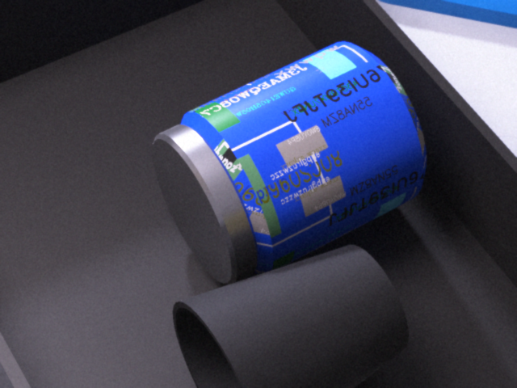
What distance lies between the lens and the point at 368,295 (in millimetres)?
552

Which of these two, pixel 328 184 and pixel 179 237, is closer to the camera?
pixel 328 184

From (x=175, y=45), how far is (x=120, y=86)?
0.146ft

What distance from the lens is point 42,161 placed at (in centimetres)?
67.4

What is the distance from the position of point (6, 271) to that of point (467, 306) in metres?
0.237

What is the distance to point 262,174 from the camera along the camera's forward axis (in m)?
0.570

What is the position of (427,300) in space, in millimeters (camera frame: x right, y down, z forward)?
(87, 54, 630)

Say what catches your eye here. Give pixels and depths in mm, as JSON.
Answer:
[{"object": "jar", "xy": [291, 162], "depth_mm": 575}]

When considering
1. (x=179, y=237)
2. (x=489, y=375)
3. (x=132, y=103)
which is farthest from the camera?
(x=132, y=103)

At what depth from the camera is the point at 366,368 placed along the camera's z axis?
55.6 centimetres

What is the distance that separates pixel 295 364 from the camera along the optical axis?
530mm

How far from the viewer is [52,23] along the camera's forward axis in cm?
69.3

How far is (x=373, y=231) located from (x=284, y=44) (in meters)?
0.140

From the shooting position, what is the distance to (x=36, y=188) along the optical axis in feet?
2.176

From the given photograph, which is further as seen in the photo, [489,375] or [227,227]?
[489,375]

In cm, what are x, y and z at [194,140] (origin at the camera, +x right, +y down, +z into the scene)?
(-3.0, -2.5, 57.9)

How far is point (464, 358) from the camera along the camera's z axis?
0.611 m

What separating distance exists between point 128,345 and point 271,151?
124mm
